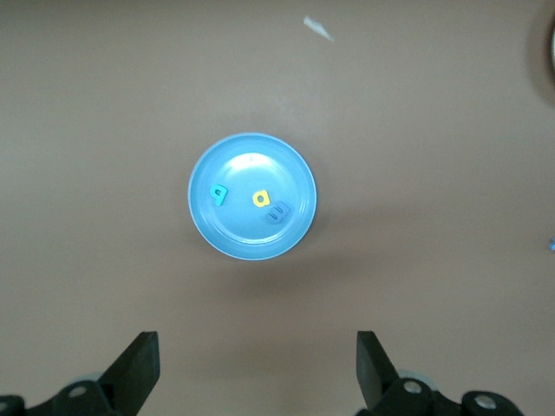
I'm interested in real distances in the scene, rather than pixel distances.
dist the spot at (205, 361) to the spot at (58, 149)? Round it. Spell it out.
forty-three centimetres

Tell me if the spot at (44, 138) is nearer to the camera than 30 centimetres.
nope

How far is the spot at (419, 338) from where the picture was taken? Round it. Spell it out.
fifty-seven centimetres

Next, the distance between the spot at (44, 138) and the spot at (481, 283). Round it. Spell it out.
seventy-five centimetres

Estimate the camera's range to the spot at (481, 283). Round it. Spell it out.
fifty-six centimetres

